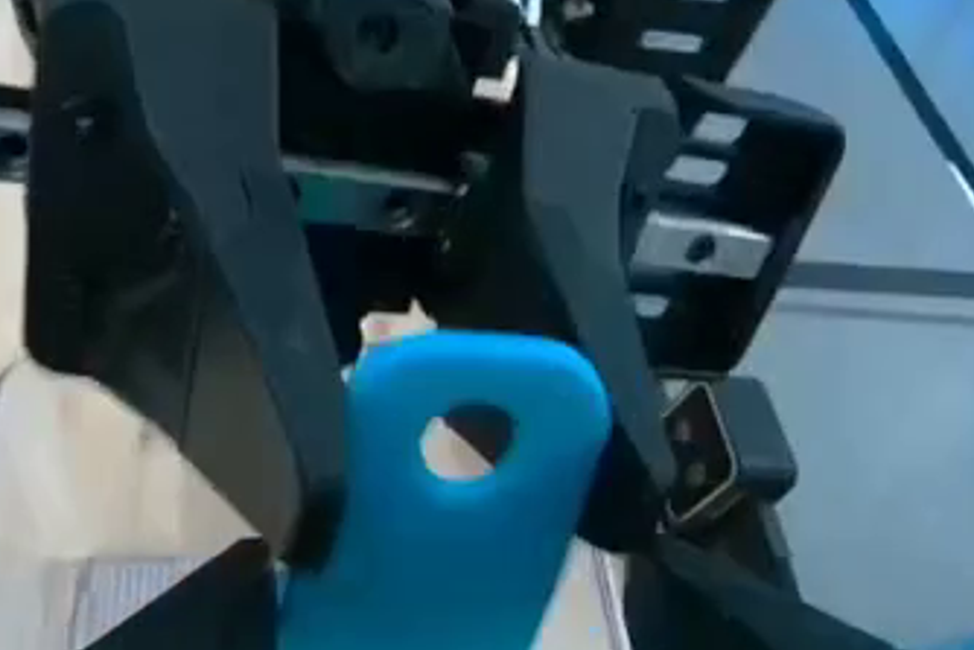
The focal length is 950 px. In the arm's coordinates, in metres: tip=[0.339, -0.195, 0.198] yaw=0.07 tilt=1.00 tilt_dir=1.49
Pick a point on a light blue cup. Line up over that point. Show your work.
Light blue cup: pixel (427, 581)
Where the gripper would land: (452, 579)
Offset right in the picture ≈ -0.005 m
Offset up in the picture ≈ -0.003 m
Picture right, in the arm's axes = (cos(yaw), sin(yaw)) = (cos(0.07), sin(0.07)) = (0.998, 0.070)
Picture up, in the arm's axes = (-sin(yaw), cos(yaw)) = (-0.070, 0.998)
Move = offset right × picture right + offset up × picture up = -0.005 × (0.998, 0.070) + (-0.003) × (-0.070, 0.998) = (-0.005, -0.003) m
New position = tip + move = (0.339, -0.195) + (-0.005, -0.003) = (0.334, -0.198) m
Distance to move = √((-0.005)² + (-0.003)²) = 0.006 m
Already lined up (within 0.02 m)? 0.006 < 0.02, so yes
